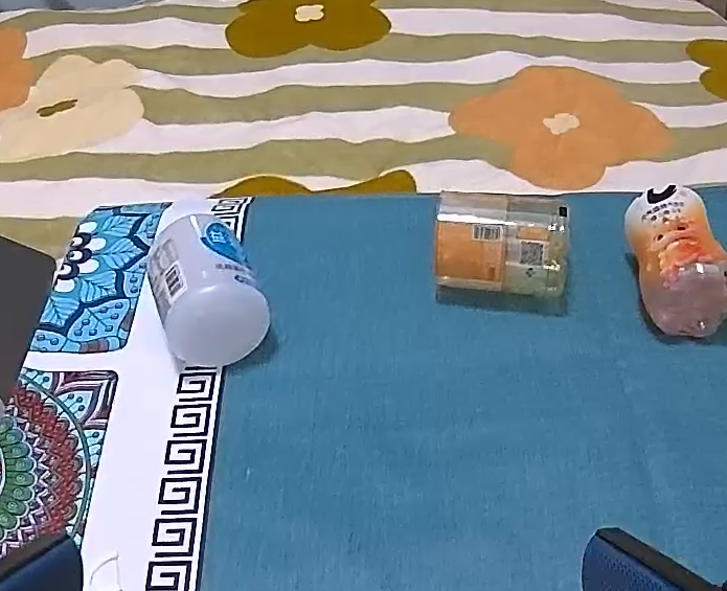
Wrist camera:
camera range to the point at (502, 159) ... 0.947 m
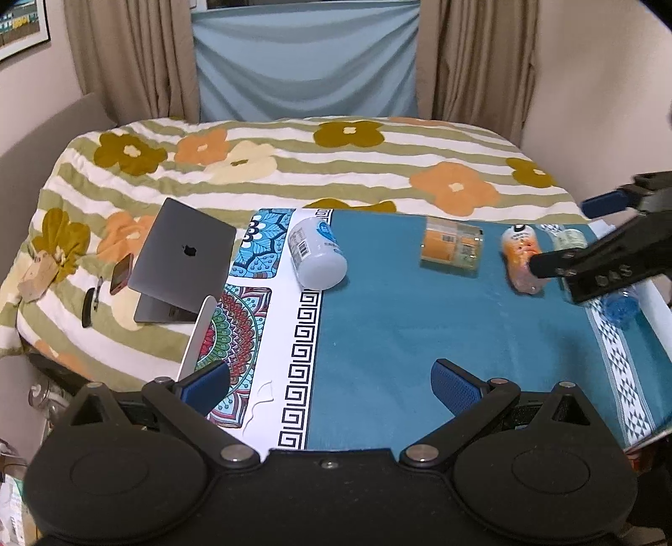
camera range to the point at (299, 165) ... 0.957 m
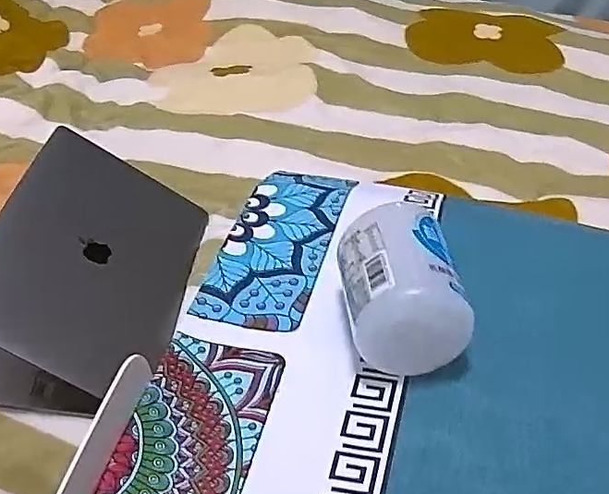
camera range to the point at (237, 12) ... 1.200 m
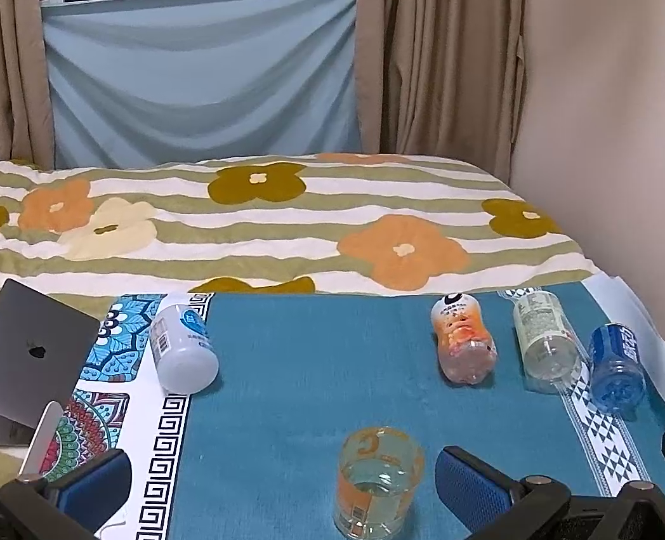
camera range to the point at (184, 422) ... 0.418 m
